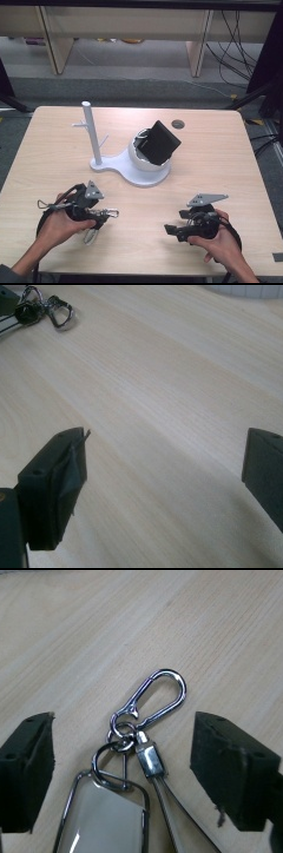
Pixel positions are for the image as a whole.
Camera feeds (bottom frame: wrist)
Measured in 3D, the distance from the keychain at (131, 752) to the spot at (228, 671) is 7.0 cm.
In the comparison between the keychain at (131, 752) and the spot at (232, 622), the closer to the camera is the keychain at (131, 752).
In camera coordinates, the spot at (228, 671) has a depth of 14.9 cm.
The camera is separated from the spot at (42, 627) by 15.0 cm.
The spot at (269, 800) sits 7.4 cm from the camera.
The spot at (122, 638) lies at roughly 15.1 cm from the camera.
